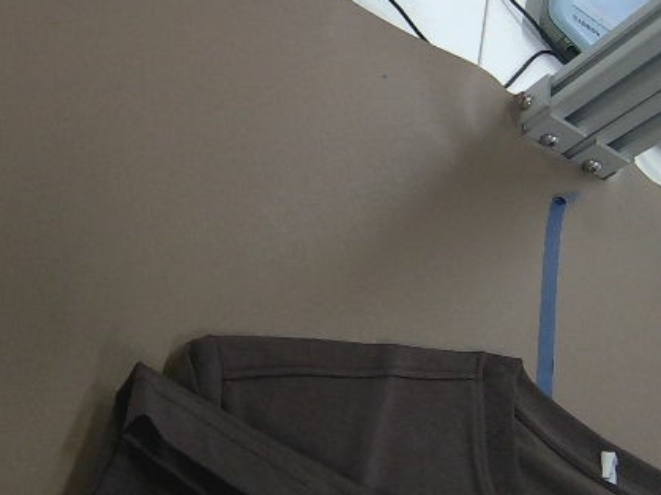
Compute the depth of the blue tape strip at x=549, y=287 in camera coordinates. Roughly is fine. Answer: Around 15 in
